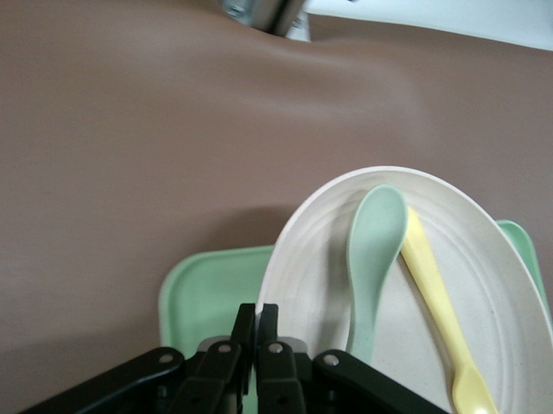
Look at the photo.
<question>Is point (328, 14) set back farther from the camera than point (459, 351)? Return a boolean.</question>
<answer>True</answer>
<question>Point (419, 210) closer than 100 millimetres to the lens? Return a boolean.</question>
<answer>False</answer>
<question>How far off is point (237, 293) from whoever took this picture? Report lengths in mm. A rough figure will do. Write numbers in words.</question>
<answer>Two hundred fifty-one millimetres</answer>
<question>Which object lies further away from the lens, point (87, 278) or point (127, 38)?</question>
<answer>Point (127, 38)</answer>
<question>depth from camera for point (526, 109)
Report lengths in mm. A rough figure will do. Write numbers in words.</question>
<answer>Four hundred twenty-two millimetres</answer>
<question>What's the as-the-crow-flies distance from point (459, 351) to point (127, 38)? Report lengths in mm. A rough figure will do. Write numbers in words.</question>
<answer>Three hundred thirty-two millimetres</answer>
